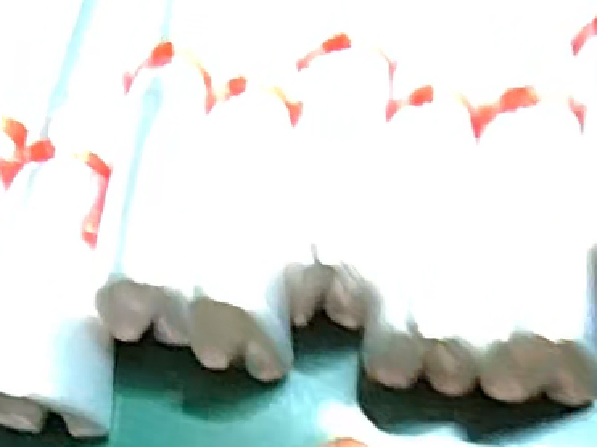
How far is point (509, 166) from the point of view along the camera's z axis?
0.363 metres

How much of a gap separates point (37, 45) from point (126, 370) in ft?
0.468

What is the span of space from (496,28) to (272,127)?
0.361ft

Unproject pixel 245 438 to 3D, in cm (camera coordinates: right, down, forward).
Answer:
(-2.2, 8.7, 37.0)

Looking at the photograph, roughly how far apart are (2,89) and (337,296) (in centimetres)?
16.2

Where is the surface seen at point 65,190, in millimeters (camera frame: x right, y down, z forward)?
(-91, -13, 347)

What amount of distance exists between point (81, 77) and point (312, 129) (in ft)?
0.327

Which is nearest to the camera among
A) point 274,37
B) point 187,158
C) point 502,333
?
point 502,333

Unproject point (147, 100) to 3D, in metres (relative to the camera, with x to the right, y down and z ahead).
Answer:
(-0.062, -0.050, 0.362)

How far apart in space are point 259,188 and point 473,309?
0.305 feet

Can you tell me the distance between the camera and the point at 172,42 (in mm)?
376

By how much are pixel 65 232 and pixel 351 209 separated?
0.368 feet

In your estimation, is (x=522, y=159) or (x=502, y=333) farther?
(x=522, y=159)

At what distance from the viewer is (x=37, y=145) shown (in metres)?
0.353

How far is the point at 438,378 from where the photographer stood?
358 millimetres

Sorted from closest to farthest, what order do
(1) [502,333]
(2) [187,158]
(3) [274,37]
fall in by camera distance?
1. (1) [502,333]
2. (2) [187,158]
3. (3) [274,37]

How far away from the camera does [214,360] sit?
1.184 ft

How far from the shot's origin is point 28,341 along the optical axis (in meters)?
0.325

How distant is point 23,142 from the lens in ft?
1.172

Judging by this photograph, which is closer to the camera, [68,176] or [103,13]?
[68,176]

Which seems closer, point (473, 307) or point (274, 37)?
point (473, 307)

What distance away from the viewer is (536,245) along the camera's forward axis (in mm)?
346

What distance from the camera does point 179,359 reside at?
0.370 meters
